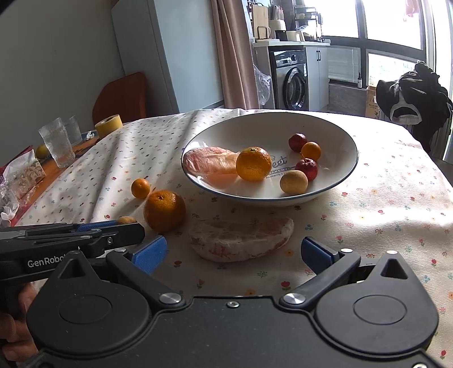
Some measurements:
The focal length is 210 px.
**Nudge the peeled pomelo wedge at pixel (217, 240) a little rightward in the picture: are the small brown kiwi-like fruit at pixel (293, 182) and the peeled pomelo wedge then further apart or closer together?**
closer together

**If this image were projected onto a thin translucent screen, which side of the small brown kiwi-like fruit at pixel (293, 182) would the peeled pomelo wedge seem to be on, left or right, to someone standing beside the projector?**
left

